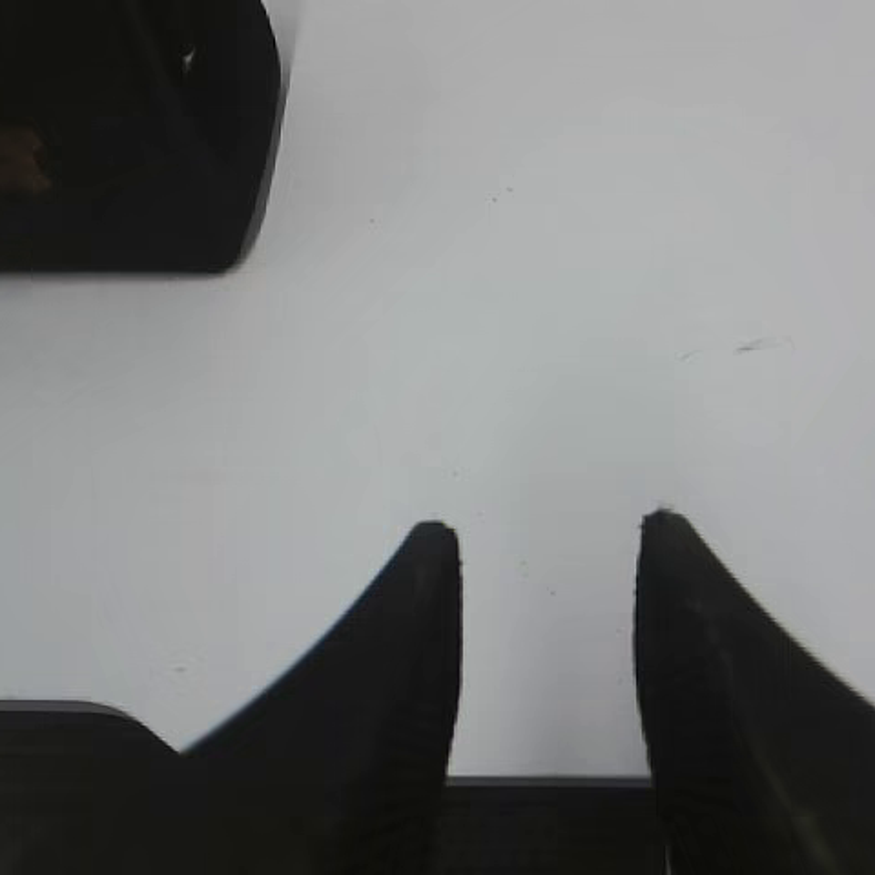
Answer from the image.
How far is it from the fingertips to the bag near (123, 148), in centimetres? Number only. 33.4
